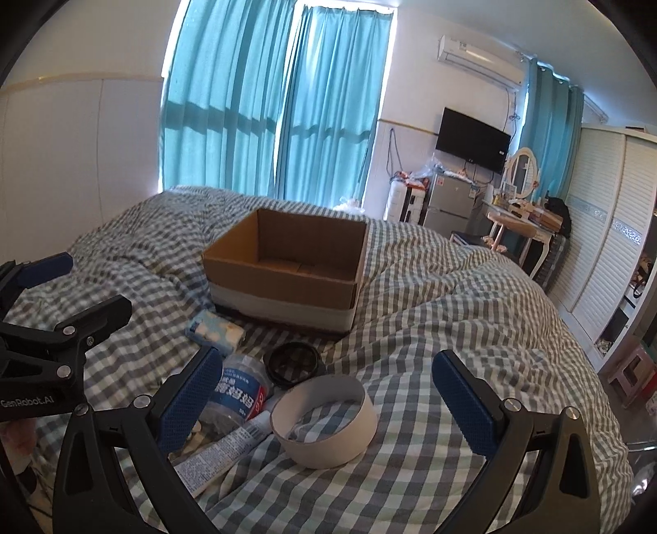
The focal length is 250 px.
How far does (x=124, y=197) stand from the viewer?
70.2 cm

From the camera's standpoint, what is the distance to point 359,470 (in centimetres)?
12.5

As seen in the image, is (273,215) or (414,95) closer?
(273,215)

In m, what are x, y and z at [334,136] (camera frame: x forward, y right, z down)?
(2.175, 0.058, -1.341)

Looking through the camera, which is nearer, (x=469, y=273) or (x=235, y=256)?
(x=235, y=256)

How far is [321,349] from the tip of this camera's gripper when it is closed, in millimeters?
224

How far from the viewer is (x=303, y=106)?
2052mm

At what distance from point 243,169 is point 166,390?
1938 mm

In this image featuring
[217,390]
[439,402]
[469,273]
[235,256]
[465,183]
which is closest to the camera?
[439,402]

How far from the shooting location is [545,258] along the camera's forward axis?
1796mm

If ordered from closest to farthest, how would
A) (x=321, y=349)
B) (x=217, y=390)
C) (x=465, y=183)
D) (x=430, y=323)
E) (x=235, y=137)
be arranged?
(x=217, y=390), (x=430, y=323), (x=321, y=349), (x=235, y=137), (x=465, y=183)

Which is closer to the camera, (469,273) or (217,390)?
(217,390)

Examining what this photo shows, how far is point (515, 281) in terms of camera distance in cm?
44.3

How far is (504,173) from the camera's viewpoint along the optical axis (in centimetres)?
184.6

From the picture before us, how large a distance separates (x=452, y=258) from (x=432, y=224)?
147.0 cm

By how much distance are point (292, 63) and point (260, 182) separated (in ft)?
4.130

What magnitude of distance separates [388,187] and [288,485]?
95.21 inches

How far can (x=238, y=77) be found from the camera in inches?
47.05

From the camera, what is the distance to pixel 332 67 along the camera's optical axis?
1.817 metres

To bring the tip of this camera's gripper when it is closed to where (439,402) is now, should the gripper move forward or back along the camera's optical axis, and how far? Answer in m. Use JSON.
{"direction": "forward", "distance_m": 0.037}

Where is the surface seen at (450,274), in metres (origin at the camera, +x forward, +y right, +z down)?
(0.535, 0.280, -0.004)

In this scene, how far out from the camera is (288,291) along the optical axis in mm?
314

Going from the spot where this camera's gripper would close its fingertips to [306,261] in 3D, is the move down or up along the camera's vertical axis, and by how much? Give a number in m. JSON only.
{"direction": "up", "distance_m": 0.064}

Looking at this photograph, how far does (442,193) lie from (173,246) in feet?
6.425

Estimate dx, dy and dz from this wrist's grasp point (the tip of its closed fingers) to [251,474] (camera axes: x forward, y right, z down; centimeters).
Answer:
(1.5, -6.0, 11.6)

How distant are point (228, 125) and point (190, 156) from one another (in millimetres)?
397

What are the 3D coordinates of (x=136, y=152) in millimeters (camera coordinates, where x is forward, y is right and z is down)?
(686, -747, -479)
